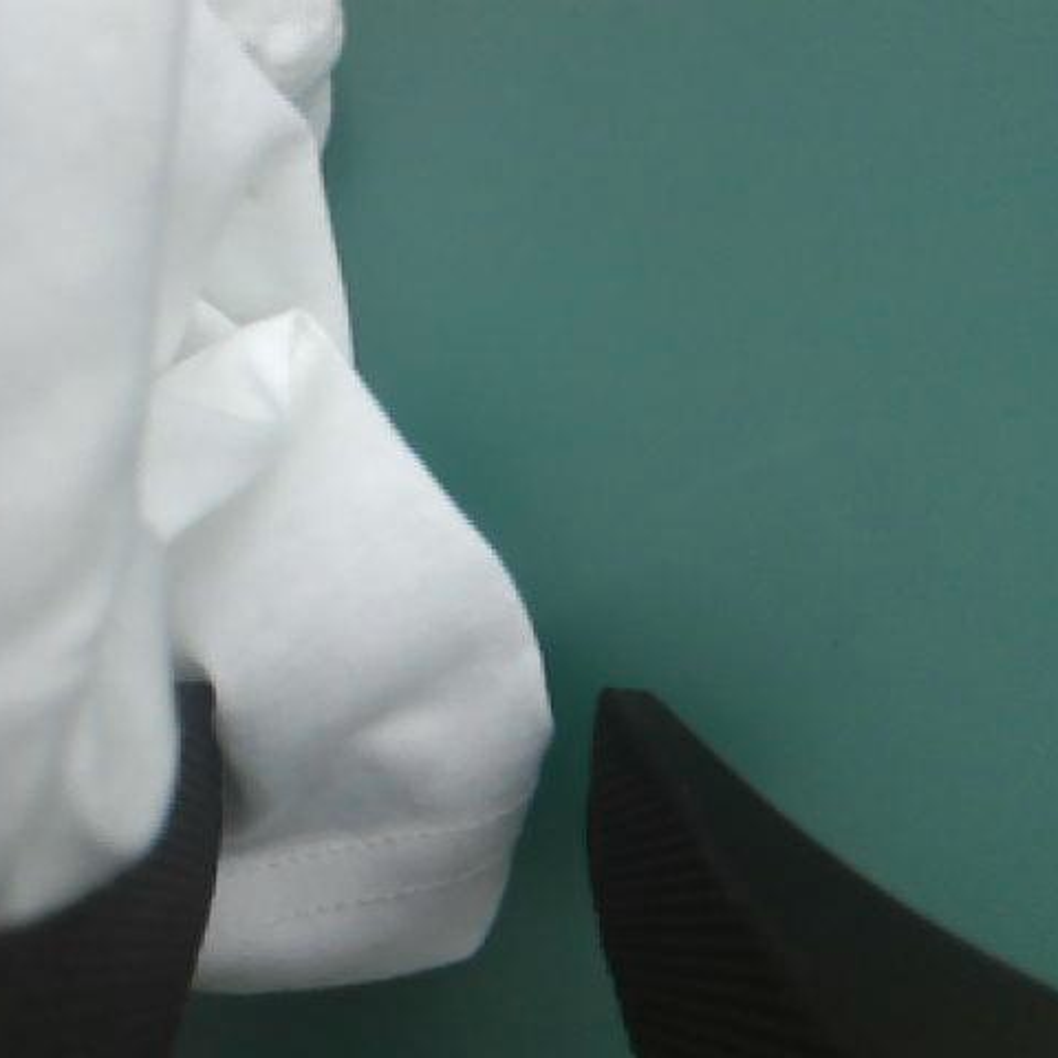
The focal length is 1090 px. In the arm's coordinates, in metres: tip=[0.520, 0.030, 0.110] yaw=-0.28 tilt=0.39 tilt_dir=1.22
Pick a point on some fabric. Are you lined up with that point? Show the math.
Fabric: pixel (155, 505)
Spot straight below the gripper: (406, 764)
Error right in the image ≈ -0.025 m
Error up in the image ≈ 0.028 m
Image right, in the arm's axes = (cos(yaw), sin(yaw)) = (cos(-0.28), sin(-0.28)) = (0.961, -0.276)
Image up, in the arm's axes = (-sin(yaw), cos(yaw)) = (0.276, 0.961)
Move = error right × image right + error up × image up = -0.025 × (0.961, -0.276) + 0.028 × (0.276, 0.961) = (-0.016, 0.034) m
Goal = tip + move = (0.520, 0.030) + (-0.016, 0.034) = (0.504, 0.064) m
Distance to move = √((-0.016)² + 0.034²) = 0.038 m
Lined up (within 0.02 m)? 0.038 ≥ 0.02, so no
